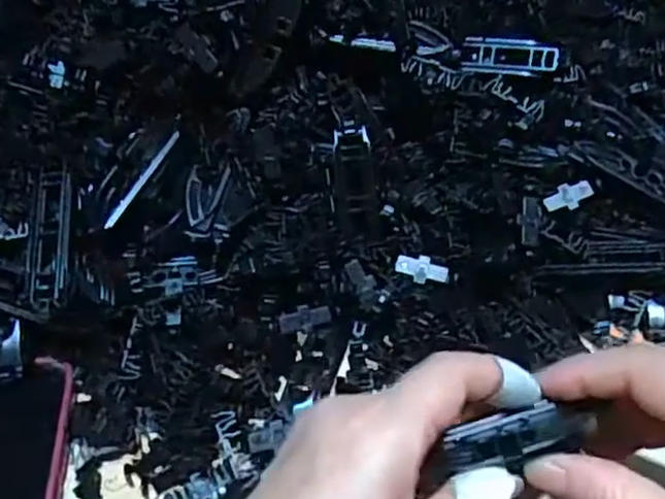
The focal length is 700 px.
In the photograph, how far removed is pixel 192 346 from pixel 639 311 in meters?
0.224

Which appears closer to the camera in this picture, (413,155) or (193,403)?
(193,403)

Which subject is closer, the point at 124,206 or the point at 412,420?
the point at 412,420

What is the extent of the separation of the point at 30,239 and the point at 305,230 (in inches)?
5.15

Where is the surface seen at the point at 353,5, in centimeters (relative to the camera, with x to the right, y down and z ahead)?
(1.1, -12.7, 36.3)

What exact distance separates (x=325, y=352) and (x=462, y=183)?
0.113 meters

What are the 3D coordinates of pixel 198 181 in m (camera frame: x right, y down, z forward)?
(-0.067, -0.034, 0.349)

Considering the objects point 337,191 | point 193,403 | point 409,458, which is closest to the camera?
point 409,458

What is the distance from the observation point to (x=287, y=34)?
1.204 feet

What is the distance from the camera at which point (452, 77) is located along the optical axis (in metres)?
0.366

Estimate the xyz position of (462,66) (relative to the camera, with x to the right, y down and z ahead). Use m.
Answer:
(0.071, -0.101, 0.381)

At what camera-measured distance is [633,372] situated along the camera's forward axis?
22.1 cm

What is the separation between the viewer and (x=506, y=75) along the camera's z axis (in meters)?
0.384

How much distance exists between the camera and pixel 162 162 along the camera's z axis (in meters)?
0.351

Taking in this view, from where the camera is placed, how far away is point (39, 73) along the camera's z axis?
34.5 centimetres

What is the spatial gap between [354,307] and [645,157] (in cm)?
18.0

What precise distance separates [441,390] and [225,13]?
0.752 feet

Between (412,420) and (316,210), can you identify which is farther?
(316,210)

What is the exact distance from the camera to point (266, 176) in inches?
13.95

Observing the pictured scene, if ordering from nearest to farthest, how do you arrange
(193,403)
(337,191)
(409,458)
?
(409,458)
(193,403)
(337,191)

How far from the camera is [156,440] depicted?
0.321 meters

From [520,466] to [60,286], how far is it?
0.708 ft

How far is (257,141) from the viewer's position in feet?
1.149
